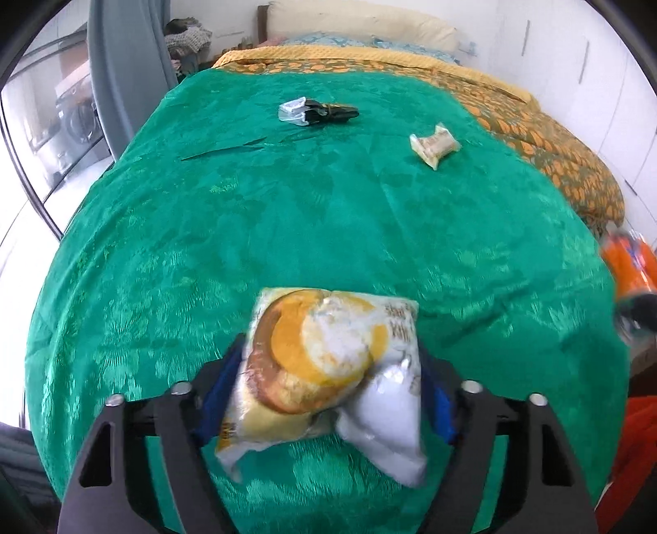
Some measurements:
Depth of the snack bag at pixel (328, 369) from the viewer (m)?
0.07 m.
what's the real distance the snack bag at pixel (328, 369) to the point at (456, 315)
Use m.
0.09 m.
Which is farther out, the point at (380, 199) or the point at (470, 129)?
The point at (470, 129).
Checking: how far is the point at (208, 433) from the point at (380, 199) (m)?
0.19 m.
Estimate the distance from the camera to the point at (225, 455). Use m.
0.07 m.
Give the depth of the point at (456, 315) relative to the camera. Use m.
0.13 m.
How far from the camera would you say the point at (208, 433) is (m)?
0.06 m.
How far into the scene is the point at (288, 433), counting from the camera (m)?
0.08 m.
